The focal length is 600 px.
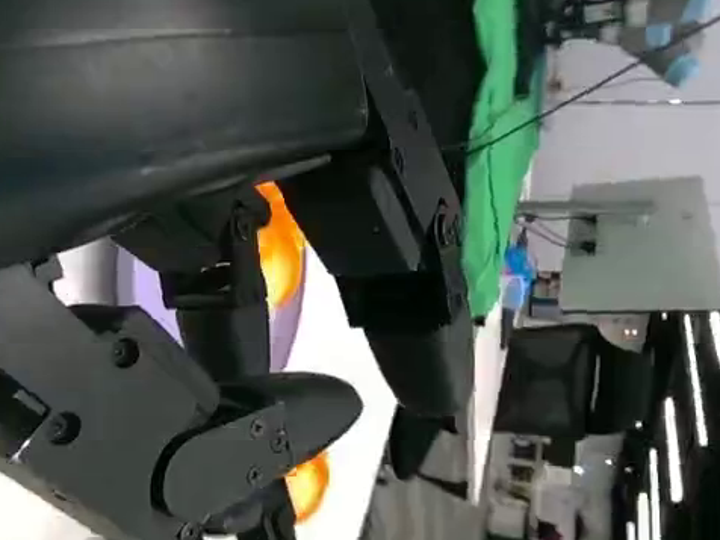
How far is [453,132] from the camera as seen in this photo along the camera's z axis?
907mm

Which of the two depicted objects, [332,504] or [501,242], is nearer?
[332,504]

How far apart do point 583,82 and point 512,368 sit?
3.431ft

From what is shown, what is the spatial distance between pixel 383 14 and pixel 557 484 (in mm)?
5684

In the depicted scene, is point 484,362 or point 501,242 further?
point 484,362

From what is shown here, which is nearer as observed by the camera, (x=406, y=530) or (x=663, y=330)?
(x=406, y=530)

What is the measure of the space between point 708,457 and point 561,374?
152.85 inches

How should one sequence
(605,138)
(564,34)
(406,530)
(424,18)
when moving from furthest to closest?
(406,530), (605,138), (564,34), (424,18)

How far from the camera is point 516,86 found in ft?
3.77

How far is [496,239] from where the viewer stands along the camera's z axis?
3.531 feet

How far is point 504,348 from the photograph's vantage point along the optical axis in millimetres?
1737

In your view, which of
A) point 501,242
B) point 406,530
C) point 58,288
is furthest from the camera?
point 406,530

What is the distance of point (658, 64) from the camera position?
4.404 feet

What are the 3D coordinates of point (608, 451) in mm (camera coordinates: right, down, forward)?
(2368, 1735, 5514)

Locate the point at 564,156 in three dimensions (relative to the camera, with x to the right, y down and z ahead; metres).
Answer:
(0.791, -0.439, 2.296)

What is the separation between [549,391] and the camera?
2.11 m

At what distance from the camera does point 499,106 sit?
983 millimetres

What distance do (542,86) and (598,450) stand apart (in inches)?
195.03

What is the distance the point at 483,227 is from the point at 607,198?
76.6 centimetres

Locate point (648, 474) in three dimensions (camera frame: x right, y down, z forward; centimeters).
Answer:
(269.1, 191.5, 537.8)

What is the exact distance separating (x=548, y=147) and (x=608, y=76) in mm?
341

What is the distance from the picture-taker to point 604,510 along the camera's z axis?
17.830 feet

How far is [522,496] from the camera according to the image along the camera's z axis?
18.335 feet
